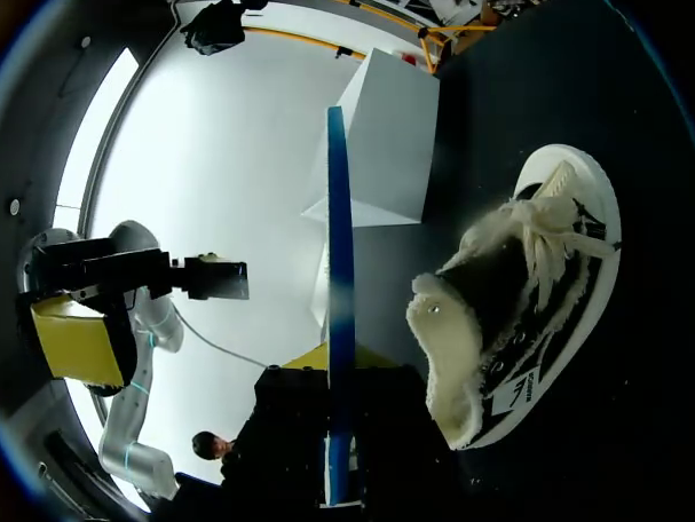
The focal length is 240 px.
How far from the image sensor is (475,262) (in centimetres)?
11.5

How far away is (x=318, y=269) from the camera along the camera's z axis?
61.42 inches

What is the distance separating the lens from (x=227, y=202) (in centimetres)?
135.5

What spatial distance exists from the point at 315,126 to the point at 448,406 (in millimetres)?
1657

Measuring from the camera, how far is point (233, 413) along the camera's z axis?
1.492 meters

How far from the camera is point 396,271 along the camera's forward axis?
39.0cm

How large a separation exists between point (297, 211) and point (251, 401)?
145.9 cm

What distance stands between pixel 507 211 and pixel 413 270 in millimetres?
230

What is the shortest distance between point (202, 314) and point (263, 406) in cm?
164.6

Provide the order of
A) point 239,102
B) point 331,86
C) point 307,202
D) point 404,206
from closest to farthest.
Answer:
1. point 404,206
2. point 307,202
3. point 239,102
4. point 331,86

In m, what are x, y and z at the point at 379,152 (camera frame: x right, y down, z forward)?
(0.046, -0.153, 0.318)

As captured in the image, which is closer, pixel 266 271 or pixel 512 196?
pixel 512 196

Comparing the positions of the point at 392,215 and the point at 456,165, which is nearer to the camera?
the point at 456,165

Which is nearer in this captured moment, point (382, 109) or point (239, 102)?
point (382, 109)

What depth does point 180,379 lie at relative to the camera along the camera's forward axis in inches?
52.79

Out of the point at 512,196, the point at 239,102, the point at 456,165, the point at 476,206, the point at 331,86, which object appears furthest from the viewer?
the point at 331,86

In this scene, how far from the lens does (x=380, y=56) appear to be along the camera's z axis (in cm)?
29.8

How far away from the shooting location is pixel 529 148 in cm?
17.2

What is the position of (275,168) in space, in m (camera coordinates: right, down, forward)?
(-0.454, -0.582, 1.406)

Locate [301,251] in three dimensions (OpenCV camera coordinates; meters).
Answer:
(-0.291, -0.062, 1.523)

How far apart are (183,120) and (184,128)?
72mm

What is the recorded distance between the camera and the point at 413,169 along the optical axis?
13.27 inches

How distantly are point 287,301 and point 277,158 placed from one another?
0.931 m
